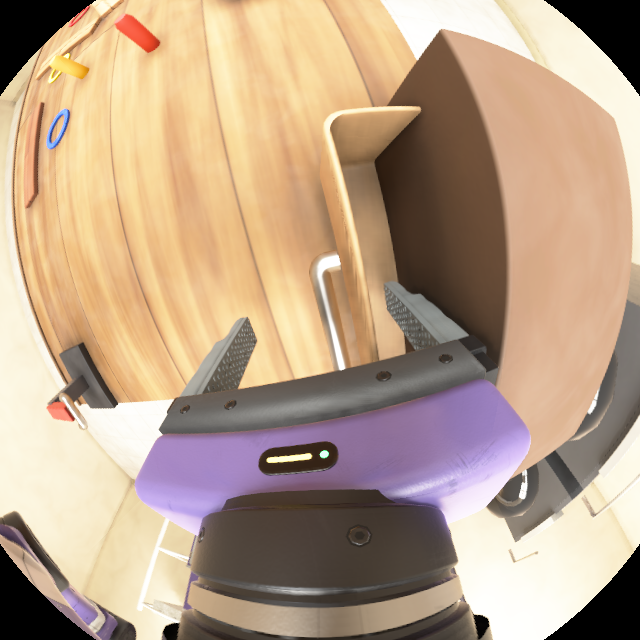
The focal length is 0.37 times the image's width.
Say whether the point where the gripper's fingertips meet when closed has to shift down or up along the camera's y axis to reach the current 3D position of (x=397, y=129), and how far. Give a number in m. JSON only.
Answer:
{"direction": "up", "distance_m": 0.095}

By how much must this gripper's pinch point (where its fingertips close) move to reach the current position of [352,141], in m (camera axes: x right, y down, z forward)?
(0.020, -0.095, -0.080)

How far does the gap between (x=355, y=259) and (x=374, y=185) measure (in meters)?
0.112

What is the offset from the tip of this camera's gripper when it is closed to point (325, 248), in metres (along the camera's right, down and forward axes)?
(0.007, -0.057, 0.014)

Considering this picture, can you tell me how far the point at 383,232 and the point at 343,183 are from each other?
0.353 feet

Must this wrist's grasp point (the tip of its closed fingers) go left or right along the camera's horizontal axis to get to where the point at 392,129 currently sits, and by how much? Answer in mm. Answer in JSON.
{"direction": "right", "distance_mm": 40}

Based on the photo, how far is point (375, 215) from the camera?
174 mm

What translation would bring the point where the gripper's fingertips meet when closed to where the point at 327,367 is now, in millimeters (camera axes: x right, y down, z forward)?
(10, 56, 60)

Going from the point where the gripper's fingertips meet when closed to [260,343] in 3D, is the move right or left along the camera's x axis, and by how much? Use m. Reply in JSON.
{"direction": "left", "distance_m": 0.059}

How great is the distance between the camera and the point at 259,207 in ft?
0.605

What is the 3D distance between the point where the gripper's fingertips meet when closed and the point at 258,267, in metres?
0.071

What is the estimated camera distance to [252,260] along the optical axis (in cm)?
20.2

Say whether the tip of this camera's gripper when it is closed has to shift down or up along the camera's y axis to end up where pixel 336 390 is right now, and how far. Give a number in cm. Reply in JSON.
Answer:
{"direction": "down", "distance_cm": 2.6}

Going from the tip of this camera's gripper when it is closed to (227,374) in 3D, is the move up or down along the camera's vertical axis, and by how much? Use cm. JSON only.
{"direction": "down", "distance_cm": 3.7}

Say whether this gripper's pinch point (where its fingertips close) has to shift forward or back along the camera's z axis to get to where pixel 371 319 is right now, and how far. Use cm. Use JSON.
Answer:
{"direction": "back", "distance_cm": 8.1}

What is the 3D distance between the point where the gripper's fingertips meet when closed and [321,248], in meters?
0.059

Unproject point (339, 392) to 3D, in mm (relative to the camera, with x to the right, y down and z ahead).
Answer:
(6, 21, 66)

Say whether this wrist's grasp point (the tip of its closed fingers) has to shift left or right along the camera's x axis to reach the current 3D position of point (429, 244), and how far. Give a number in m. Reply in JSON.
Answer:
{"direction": "right", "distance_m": 0.062}

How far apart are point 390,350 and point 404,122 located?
191 millimetres

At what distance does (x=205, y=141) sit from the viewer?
6.14 inches
